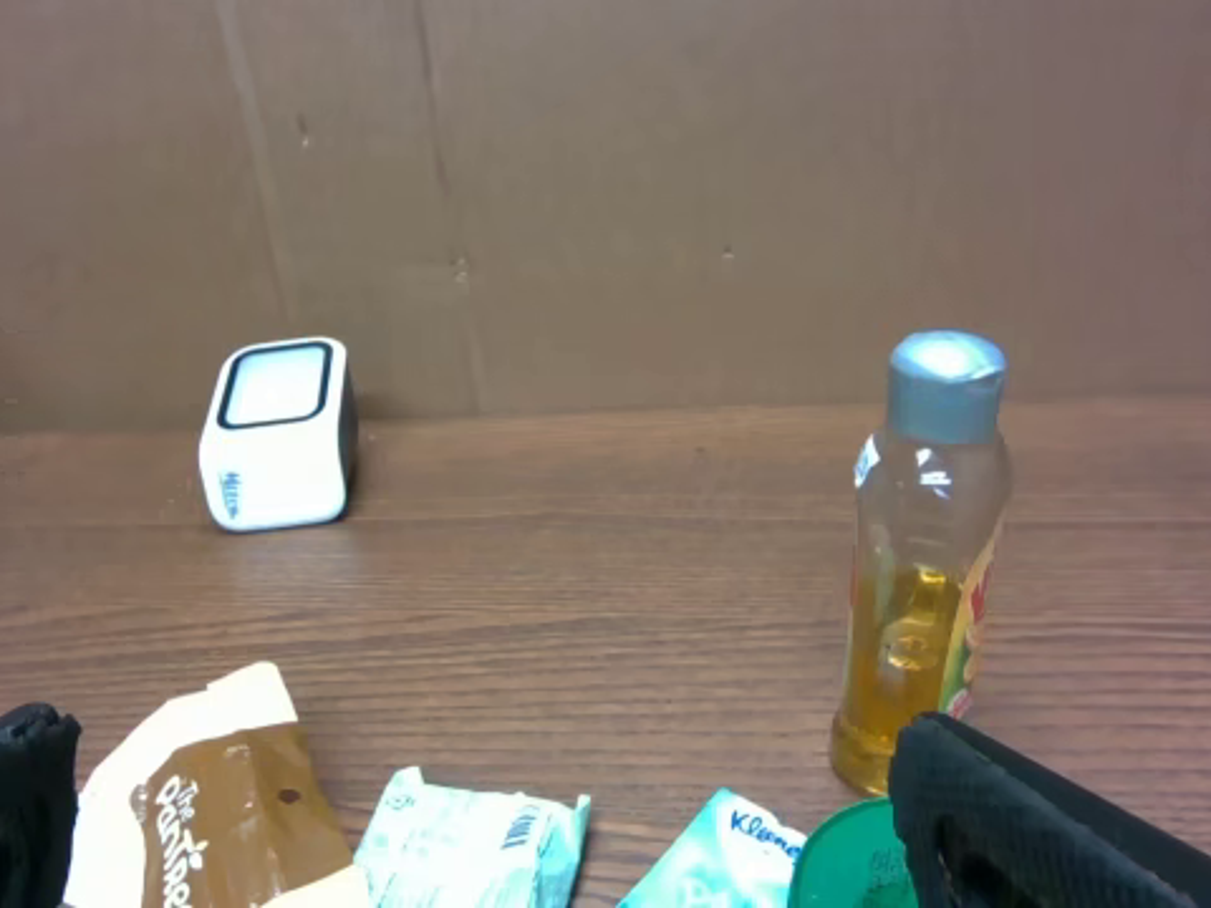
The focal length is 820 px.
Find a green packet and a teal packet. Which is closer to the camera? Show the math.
Green packet: at (462, 846), depth ~ 27.2 cm
Teal packet: at (725, 868), depth ~ 24.6 cm
Compare the depths: 24.6 < 27.2
Closer to the camera: teal packet
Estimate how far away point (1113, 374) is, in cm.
54.6
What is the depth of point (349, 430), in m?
0.55
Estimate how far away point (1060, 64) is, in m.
0.48
